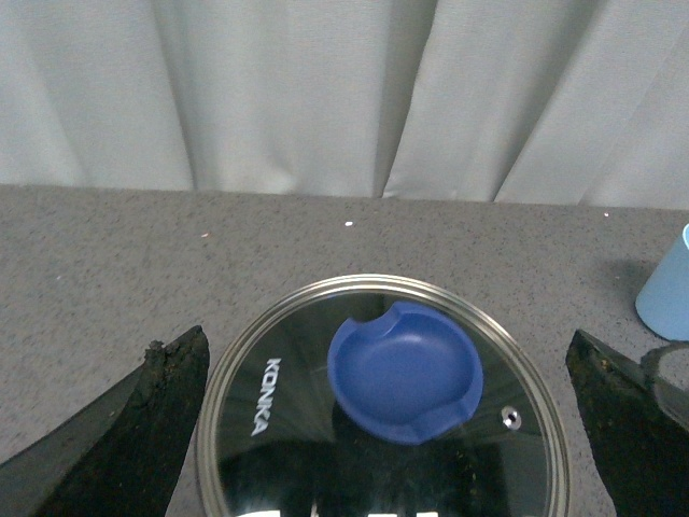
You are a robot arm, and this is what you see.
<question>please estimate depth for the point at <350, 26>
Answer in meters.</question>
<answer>0.323 m.</answer>
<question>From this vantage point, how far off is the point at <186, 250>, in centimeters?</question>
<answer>Roughly 38.5 cm from the viewpoint.</answer>
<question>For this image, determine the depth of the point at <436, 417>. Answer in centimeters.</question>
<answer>I'd say 15.4 cm.</answer>
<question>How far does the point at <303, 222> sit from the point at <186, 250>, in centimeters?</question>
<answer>About 11.2 cm.</answer>
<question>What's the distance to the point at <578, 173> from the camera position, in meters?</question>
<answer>0.447 m.</answer>
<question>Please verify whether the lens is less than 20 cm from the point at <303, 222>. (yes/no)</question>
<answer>No.</answer>
